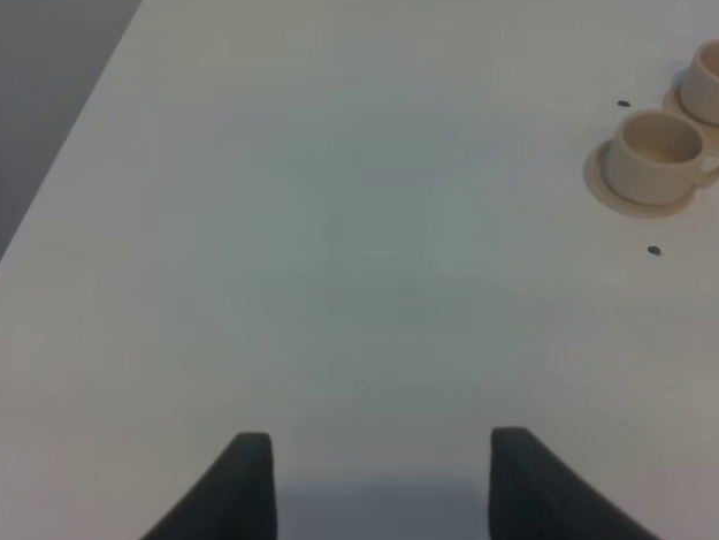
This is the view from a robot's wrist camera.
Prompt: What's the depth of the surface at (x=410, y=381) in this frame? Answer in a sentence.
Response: The surface at (x=410, y=381) has a depth from the camera of 0.318 metres.

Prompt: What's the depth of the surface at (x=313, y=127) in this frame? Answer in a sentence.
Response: The surface at (x=313, y=127) has a depth from the camera of 0.427 metres.

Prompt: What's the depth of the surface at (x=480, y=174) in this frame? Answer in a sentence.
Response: The surface at (x=480, y=174) has a depth from the camera of 0.396 metres.

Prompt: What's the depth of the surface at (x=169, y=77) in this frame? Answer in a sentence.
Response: The surface at (x=169, y=77) has a depth from the camera of 0.463 metres.

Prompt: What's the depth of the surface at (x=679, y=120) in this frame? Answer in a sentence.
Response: The surface at (x=679, y=120) has a depth from the camera of 0.372 metres.

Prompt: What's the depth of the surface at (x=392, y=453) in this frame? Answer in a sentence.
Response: The surface at (x=392, y=453) has a depth from the camera of 0.298 metres.

